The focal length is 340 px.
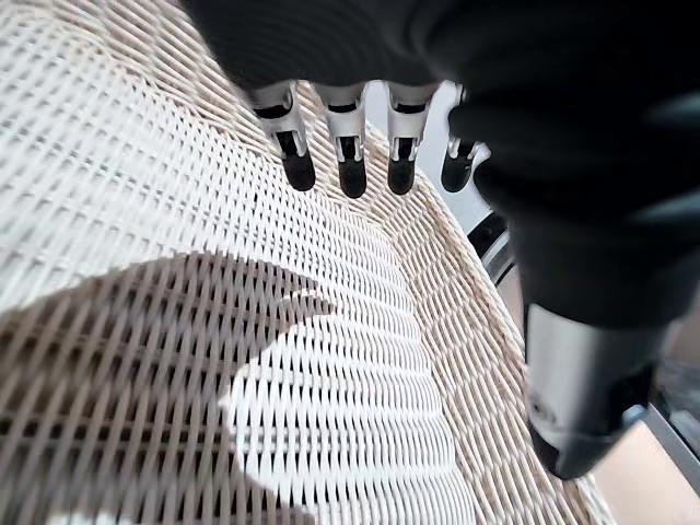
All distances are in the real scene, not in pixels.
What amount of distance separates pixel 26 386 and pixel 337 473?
0.112 m

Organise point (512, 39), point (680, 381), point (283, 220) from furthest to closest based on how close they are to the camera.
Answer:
point (680, 381), point (283, 220), point (512, 39)

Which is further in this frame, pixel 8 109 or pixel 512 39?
pixel 8 109

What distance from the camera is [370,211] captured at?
0.313 metres

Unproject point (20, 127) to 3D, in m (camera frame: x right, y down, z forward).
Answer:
(-0.133, -0.062, 0.133)

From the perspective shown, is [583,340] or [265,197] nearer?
[583,340]

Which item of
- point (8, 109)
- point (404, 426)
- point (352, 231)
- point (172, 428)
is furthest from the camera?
point (352, 231)

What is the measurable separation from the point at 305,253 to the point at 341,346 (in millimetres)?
66

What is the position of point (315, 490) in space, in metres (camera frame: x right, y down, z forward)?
(-0.016, 0.083, 0.136)

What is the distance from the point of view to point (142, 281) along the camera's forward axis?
5.25 inches

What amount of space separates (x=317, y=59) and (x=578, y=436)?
99mm

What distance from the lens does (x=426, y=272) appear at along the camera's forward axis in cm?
28.9

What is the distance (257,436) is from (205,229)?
0.339 feet

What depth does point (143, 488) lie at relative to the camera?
100 mm

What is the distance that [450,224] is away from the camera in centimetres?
29.5

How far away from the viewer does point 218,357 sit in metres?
0.138

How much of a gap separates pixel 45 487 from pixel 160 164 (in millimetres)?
146

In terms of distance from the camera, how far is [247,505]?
0.382ft

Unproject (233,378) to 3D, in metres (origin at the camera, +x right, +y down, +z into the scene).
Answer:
(-0.050, 0.039, 0.137)

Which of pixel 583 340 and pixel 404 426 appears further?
pixel 404 426

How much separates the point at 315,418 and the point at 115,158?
152 millimetres

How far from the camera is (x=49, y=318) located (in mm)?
106

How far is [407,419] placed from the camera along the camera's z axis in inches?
7.75
